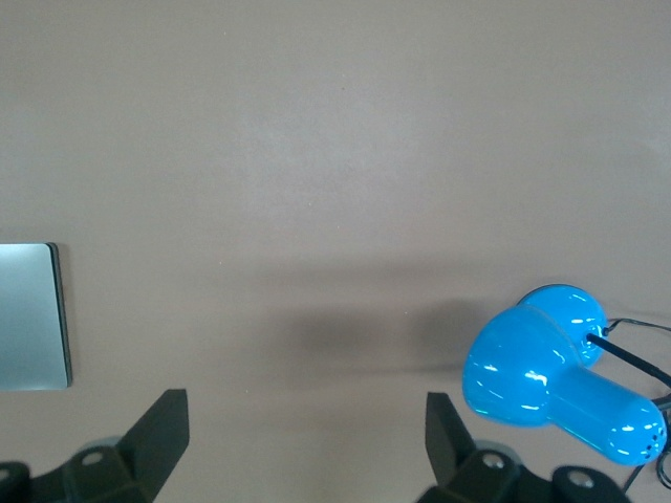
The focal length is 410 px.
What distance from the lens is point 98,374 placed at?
23.03 inches

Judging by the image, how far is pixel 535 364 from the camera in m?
0.342

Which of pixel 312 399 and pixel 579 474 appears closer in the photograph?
pixel 579 474

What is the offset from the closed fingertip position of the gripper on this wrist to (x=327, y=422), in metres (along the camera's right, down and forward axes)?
(-0.005, 0.190, 0.432)

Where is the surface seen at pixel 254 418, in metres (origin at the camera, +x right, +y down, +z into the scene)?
(-0.123, 0.244, 0.595)

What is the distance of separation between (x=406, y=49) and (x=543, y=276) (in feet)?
1.185

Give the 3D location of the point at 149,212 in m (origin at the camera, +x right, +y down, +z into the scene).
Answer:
(-0.259, -0.056, 0.555)

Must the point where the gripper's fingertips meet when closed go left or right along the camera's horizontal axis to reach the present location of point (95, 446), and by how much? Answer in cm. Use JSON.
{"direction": "left", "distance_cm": 5.5}

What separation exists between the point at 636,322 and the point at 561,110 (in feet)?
1.047

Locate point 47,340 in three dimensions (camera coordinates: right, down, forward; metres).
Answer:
(-0.411, 0.123, 0.569)

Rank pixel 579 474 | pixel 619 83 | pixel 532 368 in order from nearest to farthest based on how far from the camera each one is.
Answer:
pixel 579 474, pixel 532 368, pixel 619 83

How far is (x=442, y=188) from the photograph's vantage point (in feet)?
1.807

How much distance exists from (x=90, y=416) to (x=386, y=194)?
0.539 m

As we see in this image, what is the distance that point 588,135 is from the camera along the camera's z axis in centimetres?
54.1

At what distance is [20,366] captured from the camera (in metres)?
0.574

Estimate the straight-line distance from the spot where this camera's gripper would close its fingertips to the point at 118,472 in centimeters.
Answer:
7.7

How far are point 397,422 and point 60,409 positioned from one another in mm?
498

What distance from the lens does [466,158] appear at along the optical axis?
54.5 centimetres

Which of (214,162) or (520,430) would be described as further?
(520,430)

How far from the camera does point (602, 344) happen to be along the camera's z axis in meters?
0.527

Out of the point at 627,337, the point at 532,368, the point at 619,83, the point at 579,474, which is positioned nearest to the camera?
the point at 579,474

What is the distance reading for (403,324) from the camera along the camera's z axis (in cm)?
57.6

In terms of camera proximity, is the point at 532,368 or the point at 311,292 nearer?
the point at 532,368

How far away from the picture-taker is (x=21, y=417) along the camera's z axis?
23.37 inches

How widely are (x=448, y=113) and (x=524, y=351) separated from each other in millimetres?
331

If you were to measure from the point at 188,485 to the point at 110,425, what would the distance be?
147 millimetres

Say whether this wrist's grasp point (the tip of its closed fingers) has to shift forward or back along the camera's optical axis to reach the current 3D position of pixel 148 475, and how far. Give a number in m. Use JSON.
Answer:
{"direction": "back", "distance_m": 0.045}
